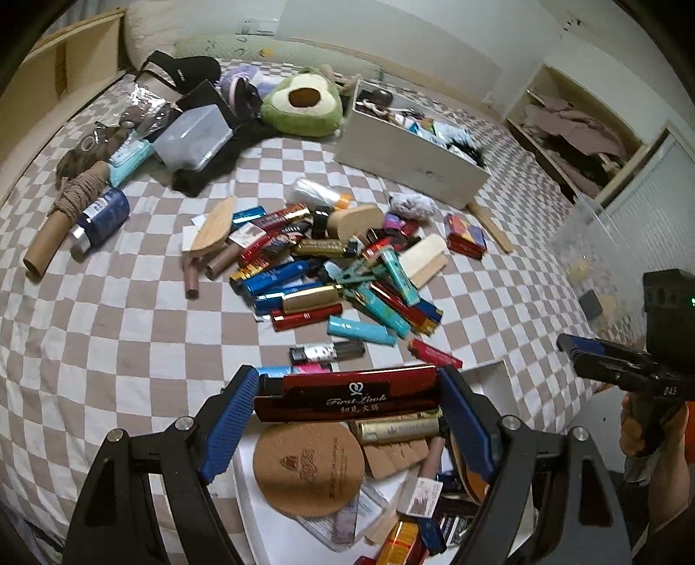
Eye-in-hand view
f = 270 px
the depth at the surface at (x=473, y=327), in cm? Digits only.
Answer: 36
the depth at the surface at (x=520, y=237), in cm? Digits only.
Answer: 56
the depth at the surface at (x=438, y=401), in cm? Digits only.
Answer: 11
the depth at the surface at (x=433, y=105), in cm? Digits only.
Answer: 90
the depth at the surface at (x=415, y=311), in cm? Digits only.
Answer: 32
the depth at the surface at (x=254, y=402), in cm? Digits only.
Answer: 11
